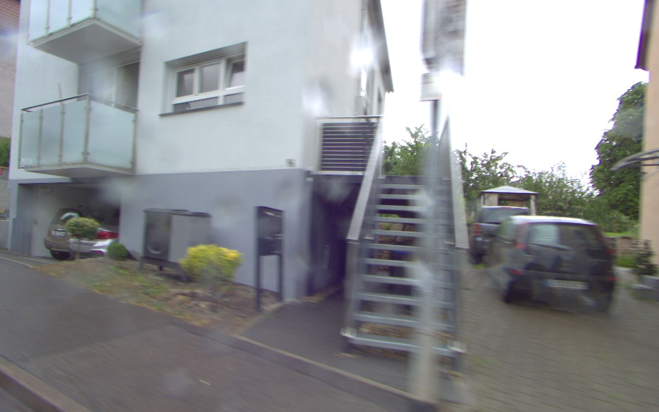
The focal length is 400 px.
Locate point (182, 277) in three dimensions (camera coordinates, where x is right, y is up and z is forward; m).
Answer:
(-2.64, -1.24, 7.00)

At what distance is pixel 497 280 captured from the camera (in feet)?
28.0

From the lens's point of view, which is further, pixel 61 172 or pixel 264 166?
pixel 61 172

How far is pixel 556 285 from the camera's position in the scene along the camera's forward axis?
6246mm

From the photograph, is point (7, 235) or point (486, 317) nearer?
point (486, 317)

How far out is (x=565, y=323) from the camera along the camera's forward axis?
5.81 meters

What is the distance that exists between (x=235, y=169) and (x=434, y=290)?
196 inches

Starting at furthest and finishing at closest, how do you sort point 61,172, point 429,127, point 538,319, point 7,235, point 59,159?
1. point 7,235
2. point 61,172
3. point 59,159
4. point 538,319
5. point 429,127

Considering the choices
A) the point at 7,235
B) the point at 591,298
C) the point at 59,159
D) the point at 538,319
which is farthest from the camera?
the point at 7,235

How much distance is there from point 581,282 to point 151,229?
7.05 metres

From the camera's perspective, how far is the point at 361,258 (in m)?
5.04

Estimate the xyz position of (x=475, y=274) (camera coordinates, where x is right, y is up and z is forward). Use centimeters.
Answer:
(335, -151, 922)

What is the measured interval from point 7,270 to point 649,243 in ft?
40.1

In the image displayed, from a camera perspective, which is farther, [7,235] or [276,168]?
[7,235]

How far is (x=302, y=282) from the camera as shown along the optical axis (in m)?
6.66

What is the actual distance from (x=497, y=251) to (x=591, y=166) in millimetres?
36864

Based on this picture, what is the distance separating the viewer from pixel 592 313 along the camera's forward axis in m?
6.40

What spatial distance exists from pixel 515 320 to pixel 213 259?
4434mm

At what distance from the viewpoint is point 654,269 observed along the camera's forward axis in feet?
27.6

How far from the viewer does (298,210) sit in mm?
6382

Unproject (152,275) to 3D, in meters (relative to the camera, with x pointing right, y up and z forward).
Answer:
(-3.20, -1.21, 7.01)

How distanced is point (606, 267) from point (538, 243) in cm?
95

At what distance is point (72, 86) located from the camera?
10008 mm
